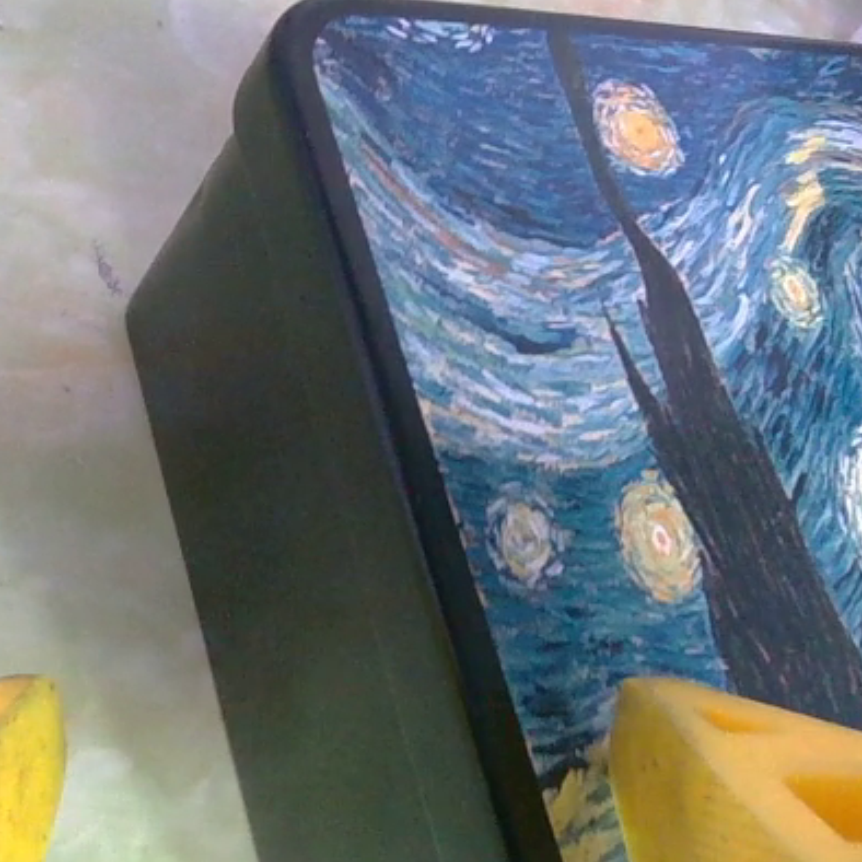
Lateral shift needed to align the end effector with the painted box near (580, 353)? 1.2 in to the right.
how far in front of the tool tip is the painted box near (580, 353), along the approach About 1.2 in.
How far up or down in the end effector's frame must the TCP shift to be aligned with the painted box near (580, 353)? 0.9 in up.
